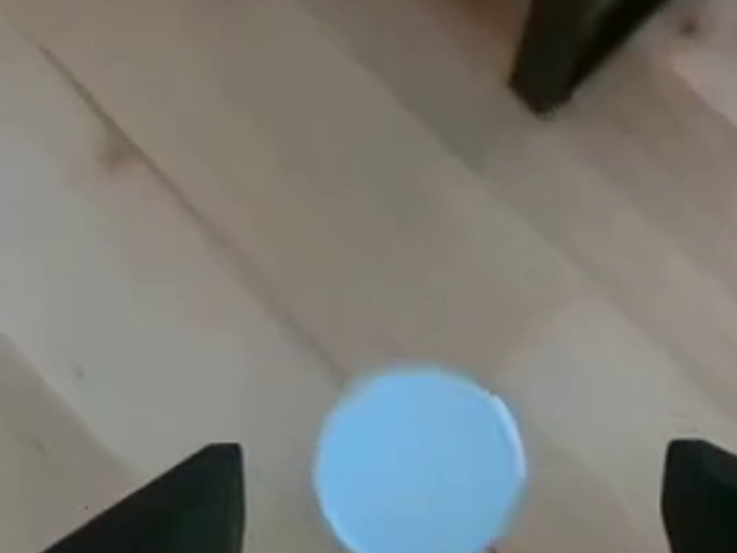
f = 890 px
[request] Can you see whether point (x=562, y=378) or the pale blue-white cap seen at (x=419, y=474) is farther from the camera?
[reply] Point (x=562, y=378)
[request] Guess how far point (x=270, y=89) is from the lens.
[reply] 19.0 centimeters
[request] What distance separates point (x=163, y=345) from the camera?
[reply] 18.2 centimeters
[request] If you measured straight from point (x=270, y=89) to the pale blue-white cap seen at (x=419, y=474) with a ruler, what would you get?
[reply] 10.3 centimeters
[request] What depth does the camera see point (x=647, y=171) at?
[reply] 18.0 centimeters
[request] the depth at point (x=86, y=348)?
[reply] 18.3 centimeters
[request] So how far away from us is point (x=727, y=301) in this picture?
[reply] 17.4 centimeters
